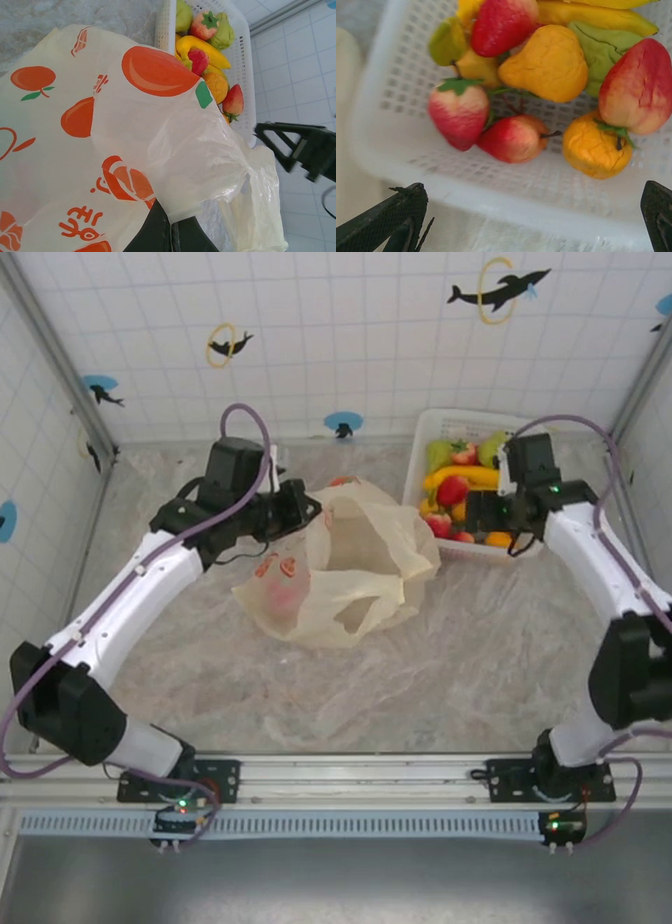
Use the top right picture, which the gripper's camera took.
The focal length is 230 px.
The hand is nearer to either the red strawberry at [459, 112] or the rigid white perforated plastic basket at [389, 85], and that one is the red strawberry.
